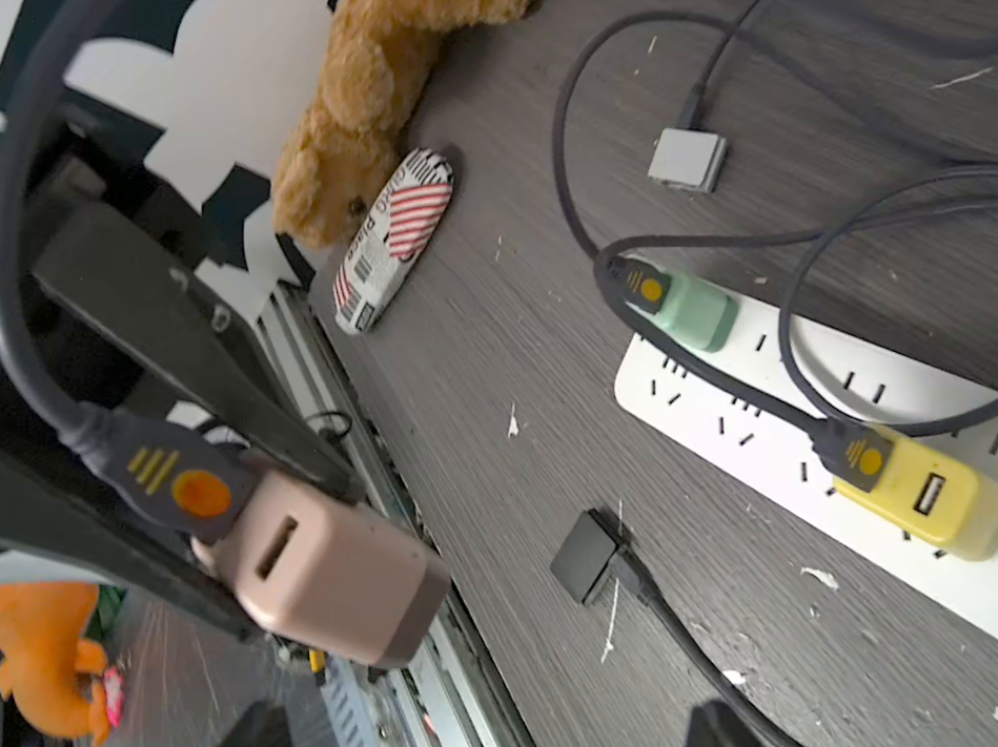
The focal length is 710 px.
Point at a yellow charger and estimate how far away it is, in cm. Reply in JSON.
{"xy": [925, 492], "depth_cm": 22.1}
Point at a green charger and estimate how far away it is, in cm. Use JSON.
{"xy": [687, 304], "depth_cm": 30.5}
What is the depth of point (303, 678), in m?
0.557
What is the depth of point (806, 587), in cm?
30.8
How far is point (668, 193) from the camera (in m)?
0.414
